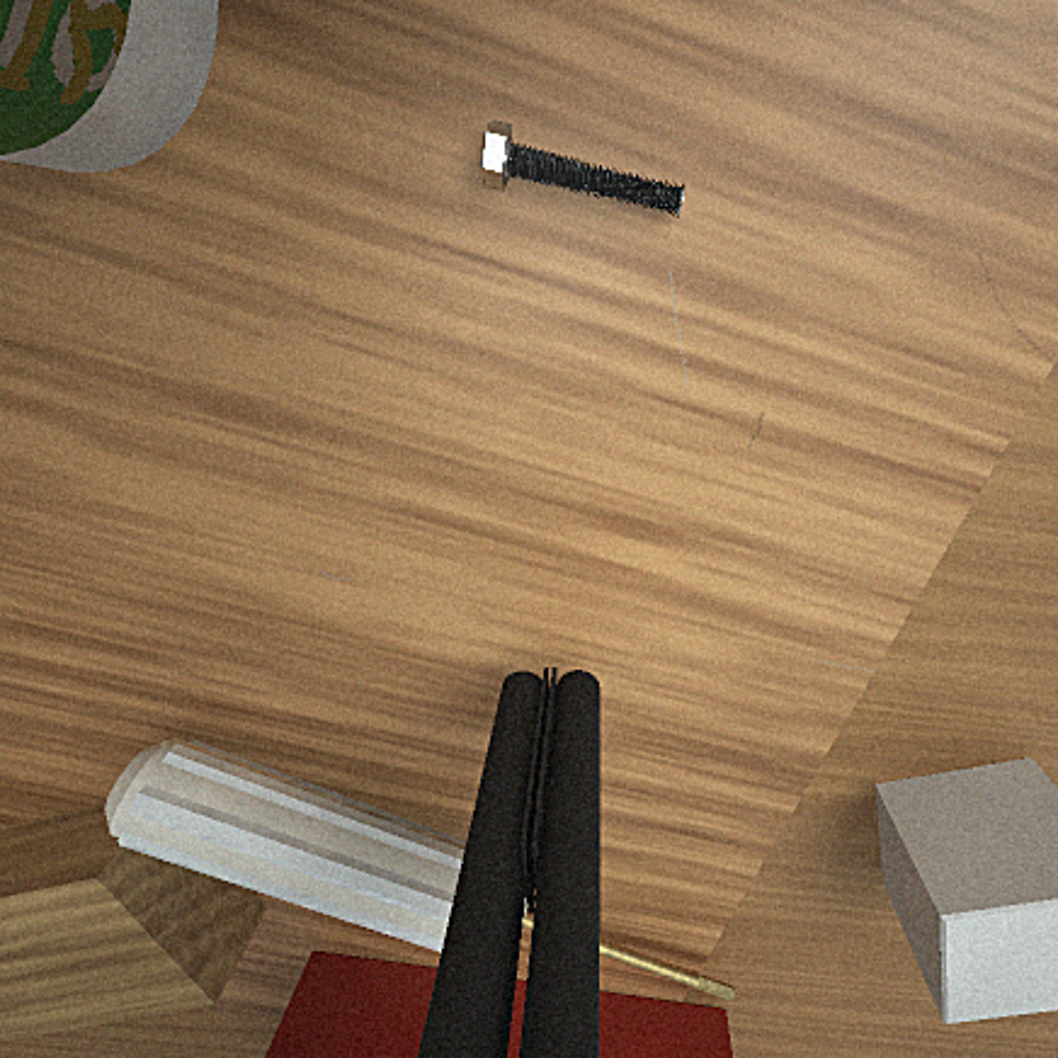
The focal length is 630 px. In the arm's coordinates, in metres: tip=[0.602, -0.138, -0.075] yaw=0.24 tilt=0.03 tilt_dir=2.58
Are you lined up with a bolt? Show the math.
Bolt: at (569, 175)
Going straight down, the gripper lands at: (556, 668)
Error right in the image: about 0.005 m
Error up in the image: about 0.077 m
Image right, in the arm's axes = (cos(yaw), sin(yaw)) = (cos(0.24), sin(0.24)) = (0.971, 0.238)
Image up, in the arm's axes = (-sin(yaw), cos(yaw)) = (-0.238, 0.971)
Move = error right * image right + error up * image up = 0.005 * (0.971, 0.238) + 0.077 * (-0.238, 0.971) = (-0.013, 0.076) m
Goal = tip + move = (0.602, -0.138) + (-0.013, 0.076) = (0.589, -0.062) m
Distance to move = sqrt((-0.013)^2 + 0.076^2) = 0.077 m
Lined up (within 0.02 m)? 0.077 >= 0.02, so no
